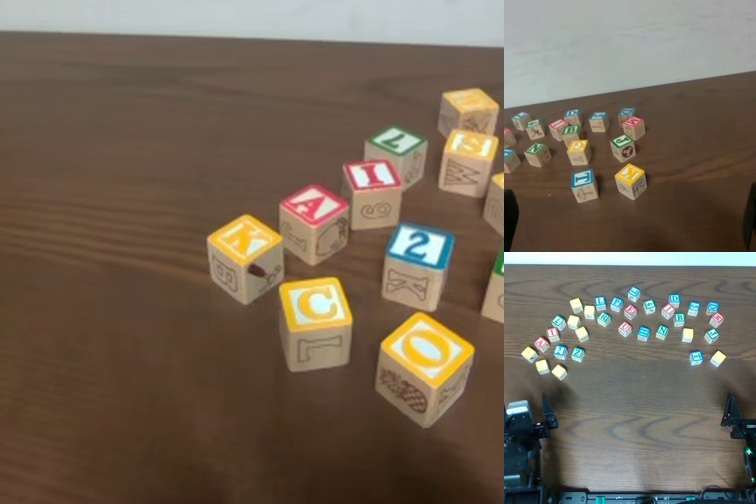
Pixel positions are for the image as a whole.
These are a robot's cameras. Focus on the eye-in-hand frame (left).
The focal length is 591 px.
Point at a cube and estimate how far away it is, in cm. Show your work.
Pixel: (316, 223)
Opposite edges: (314, 185), (314, 265)
Span in the image = 265 − 185 = 80 px
Actual span ≈ 4.6 cm
Distance from the camera = focal length × actual span / span in the image = 591 × 4.6 / 80 = 34.0 cm
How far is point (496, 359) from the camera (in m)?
0.277
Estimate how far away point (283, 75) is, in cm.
54.1
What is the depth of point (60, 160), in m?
0.446
